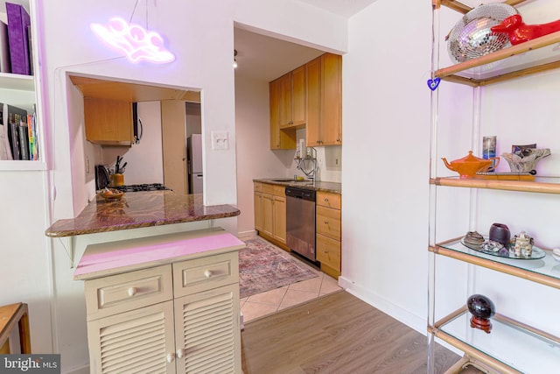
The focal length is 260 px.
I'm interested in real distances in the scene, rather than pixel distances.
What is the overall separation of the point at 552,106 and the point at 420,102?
27.4 inches

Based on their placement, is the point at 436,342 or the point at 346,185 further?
the point at 346,185

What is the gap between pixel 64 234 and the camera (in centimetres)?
113

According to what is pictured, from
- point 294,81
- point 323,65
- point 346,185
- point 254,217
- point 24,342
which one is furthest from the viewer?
point 254,217

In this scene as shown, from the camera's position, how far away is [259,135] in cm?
432

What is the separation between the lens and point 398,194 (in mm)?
2031

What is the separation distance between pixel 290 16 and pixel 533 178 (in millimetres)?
1890

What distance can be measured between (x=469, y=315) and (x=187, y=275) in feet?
5.69

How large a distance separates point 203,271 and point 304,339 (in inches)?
41.5

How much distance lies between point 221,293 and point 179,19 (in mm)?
1635

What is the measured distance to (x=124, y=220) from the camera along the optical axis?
132cm

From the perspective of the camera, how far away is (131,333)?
113cm

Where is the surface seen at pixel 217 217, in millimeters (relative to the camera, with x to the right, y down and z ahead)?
(-362, 177, 1493)

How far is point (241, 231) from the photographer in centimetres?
427

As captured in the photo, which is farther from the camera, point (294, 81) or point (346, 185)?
point (294, 81)

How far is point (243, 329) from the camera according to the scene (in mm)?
1968

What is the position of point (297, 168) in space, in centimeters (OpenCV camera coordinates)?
(29, -31, 434)

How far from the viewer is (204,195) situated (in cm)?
173

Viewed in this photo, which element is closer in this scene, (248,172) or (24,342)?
(24,342)

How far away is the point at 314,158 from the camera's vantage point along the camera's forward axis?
381 centimetres

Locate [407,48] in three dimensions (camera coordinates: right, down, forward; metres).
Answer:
(0.94, -1.03, 1.91)

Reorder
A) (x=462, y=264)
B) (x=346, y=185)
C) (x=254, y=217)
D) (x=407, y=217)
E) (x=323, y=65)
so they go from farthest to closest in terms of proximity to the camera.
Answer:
1. (x=254, y=217)
2. (x=323, y=65)
3. (x=346, y=185)
4. (x=407, y=217)
5. (x=462, y=264)

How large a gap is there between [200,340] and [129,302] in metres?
0.40
